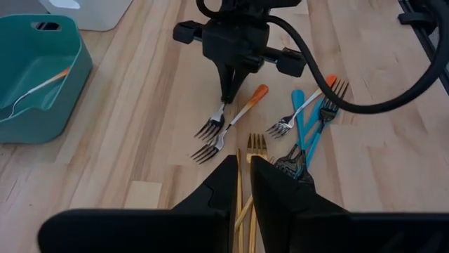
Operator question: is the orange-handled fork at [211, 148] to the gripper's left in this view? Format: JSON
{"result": true}

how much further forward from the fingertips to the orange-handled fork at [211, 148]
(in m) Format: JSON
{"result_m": 0.196}

